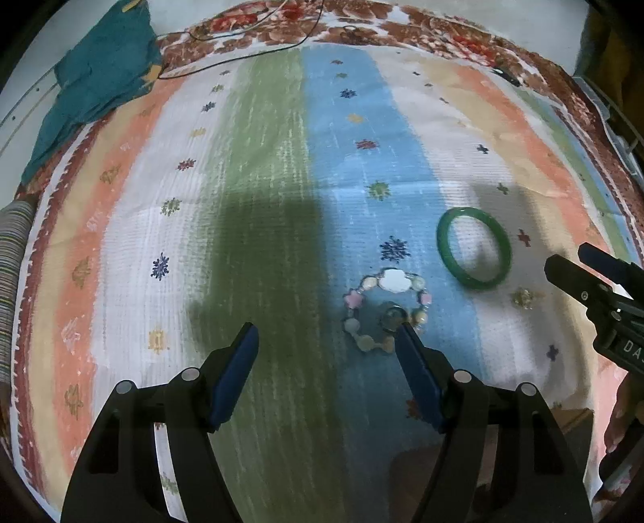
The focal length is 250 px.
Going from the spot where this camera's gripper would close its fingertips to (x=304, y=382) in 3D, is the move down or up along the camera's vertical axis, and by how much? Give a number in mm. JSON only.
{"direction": "down", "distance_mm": 39}

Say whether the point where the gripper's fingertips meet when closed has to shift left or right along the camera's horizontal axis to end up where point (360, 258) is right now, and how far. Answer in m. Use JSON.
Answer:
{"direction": "right", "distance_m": 0.025}

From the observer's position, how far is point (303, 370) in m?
0.146

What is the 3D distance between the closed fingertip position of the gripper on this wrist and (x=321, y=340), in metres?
0.028

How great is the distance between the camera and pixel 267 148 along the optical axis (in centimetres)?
22.2

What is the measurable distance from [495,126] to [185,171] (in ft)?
1.362

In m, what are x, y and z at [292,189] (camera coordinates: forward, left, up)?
(0.203, 0.029, 0.064)

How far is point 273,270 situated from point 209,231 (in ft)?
0.212

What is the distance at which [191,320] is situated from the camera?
0.154m

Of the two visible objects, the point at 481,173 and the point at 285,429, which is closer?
the point at 285,429

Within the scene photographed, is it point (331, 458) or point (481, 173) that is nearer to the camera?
point (331, 458)

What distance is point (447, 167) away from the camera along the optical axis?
215mm

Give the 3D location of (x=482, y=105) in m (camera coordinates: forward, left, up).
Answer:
(0.285, -0.260, 0.266)

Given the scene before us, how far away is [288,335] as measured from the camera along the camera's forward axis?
155 millimetres

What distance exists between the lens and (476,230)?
0.617 ft

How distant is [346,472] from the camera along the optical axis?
0.118 metres

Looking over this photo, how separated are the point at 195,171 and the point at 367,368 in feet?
0.763

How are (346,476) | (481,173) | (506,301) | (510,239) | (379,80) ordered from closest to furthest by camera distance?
1. (346,476)
2. (506,301)
3. (510,239)
4. (481,173)
5. (379,80)

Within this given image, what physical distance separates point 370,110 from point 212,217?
215mm

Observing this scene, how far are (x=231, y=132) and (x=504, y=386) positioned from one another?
359 millimetres

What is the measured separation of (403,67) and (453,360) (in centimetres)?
45.2

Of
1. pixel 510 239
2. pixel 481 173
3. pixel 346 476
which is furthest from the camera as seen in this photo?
pixel 481 173

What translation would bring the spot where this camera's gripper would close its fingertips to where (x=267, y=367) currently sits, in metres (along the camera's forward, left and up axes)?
(0.015, 0.038, -0.030)

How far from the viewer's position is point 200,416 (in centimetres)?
5.9

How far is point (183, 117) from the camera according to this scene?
0.250 meters

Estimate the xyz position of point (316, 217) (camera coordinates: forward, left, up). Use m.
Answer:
(0.193, 0.008, 0.038)
